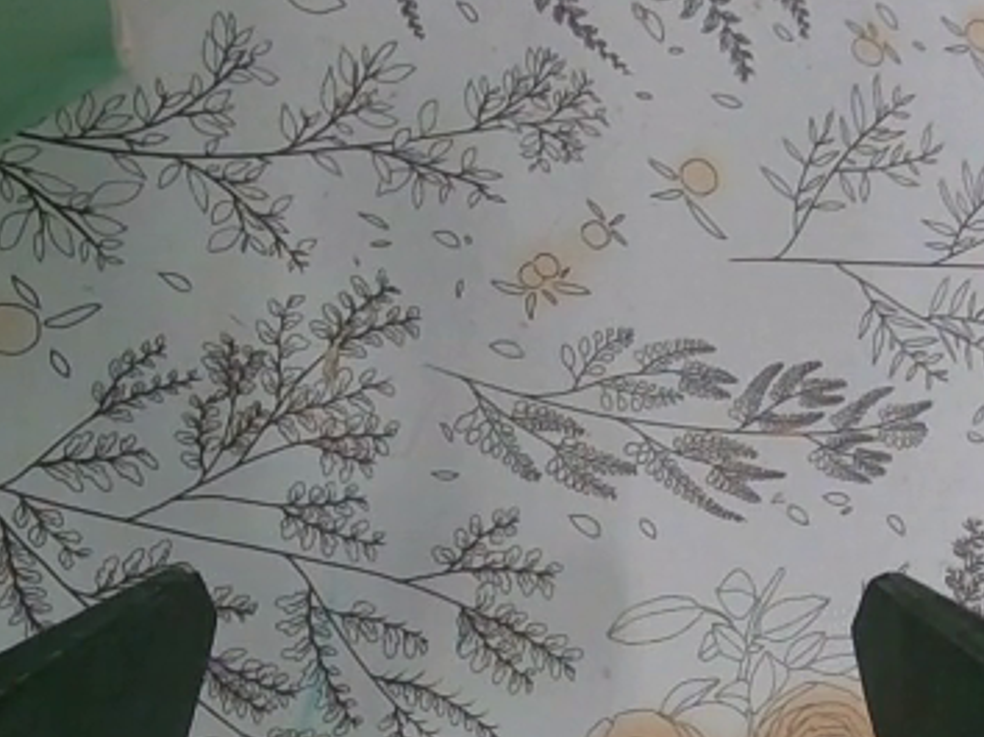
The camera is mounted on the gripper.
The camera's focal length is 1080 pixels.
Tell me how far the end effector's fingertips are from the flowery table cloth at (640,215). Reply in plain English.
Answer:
Roughly 4.0 inches.
